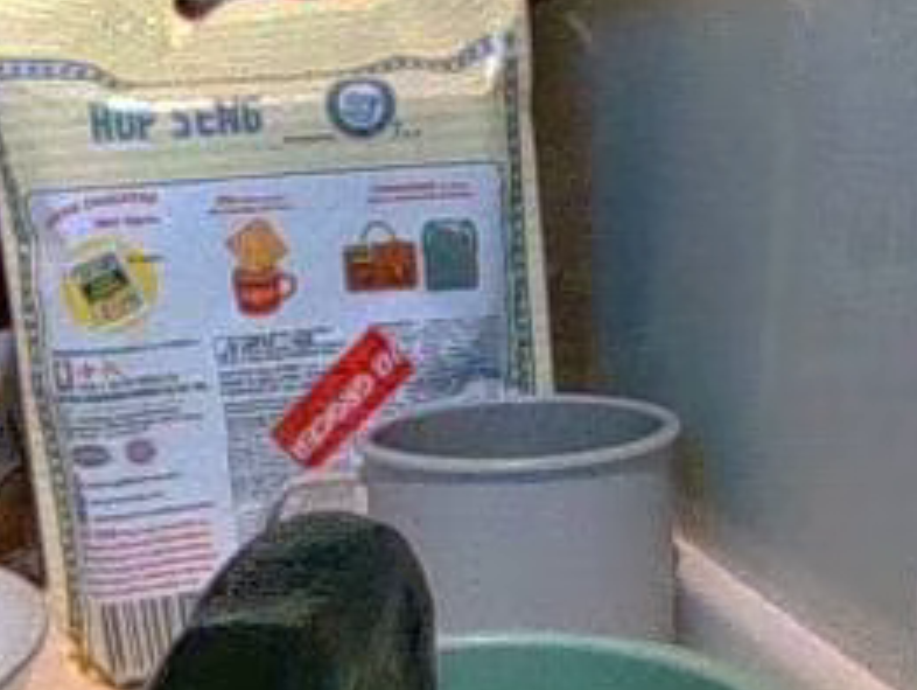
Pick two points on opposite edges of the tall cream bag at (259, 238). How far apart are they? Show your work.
Actual size ≈ 14.6 cm
Edges: (13, 283), (534, 190)
Apparent size = √((534 − 13)² + (283 − 190)²) = 529 px
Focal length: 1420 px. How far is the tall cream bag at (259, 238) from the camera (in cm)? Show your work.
Distance from the camera = focal length × actual size / apparent size = 1420 × 14.6 / 529 = 39.2 cm
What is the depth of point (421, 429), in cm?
40.4
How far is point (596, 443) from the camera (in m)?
0.394
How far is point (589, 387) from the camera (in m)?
0.490
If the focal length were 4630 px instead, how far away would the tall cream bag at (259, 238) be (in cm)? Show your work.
Distance from the camera = focal length × actual size / apparent size = 4630 × 14.6 / 529 = 127.8 cm
